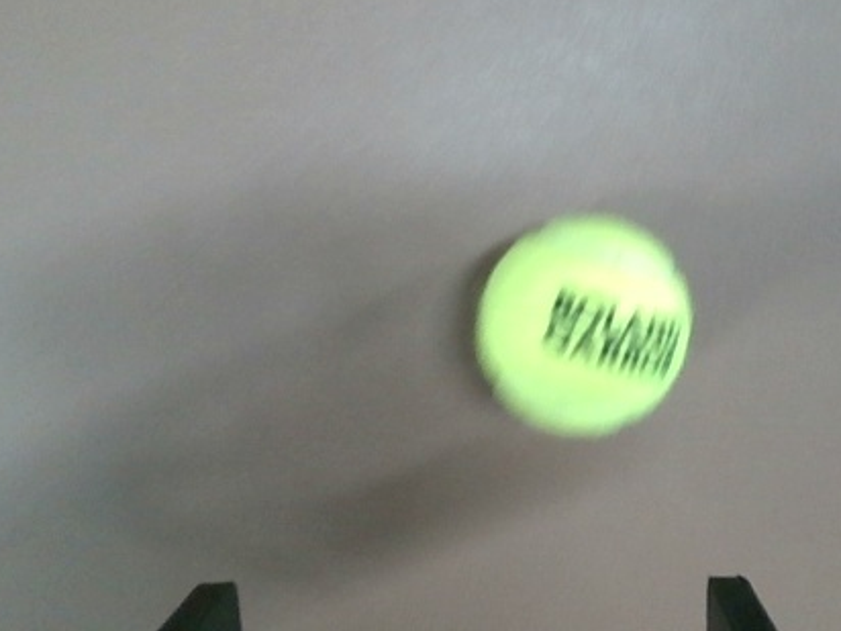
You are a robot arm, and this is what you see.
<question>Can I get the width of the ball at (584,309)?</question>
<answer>6.8 centimeters</answer>
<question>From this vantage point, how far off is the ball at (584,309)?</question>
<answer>23.7 centimeters</answer>
